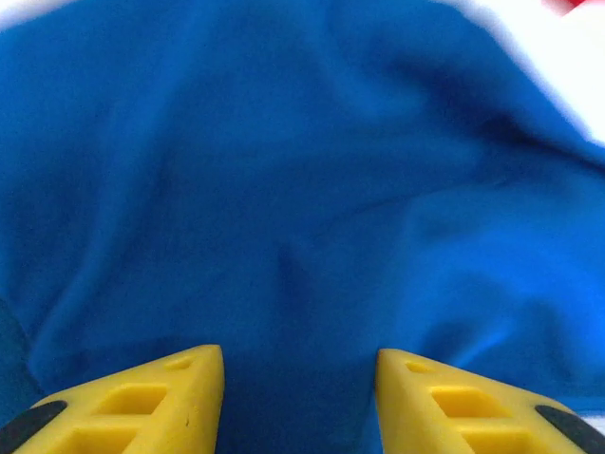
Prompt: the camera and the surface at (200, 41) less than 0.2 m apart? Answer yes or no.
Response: yes

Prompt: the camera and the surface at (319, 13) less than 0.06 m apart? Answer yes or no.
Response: no

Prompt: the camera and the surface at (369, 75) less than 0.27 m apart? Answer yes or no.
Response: yes

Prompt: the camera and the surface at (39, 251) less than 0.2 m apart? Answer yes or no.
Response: yes

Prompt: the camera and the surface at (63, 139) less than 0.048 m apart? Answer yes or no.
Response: no

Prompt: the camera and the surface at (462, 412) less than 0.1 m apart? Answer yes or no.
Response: yes

